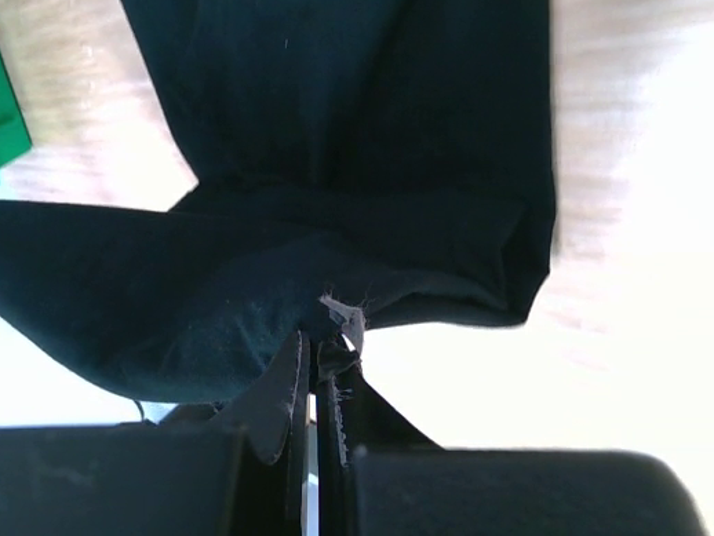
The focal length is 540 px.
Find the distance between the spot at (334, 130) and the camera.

28.3 cm

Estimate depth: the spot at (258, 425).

8.0 cm

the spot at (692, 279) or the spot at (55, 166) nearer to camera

the spot at (692, 279)

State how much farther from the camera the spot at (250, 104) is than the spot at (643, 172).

7.9 cm

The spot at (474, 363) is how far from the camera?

36.1 cm

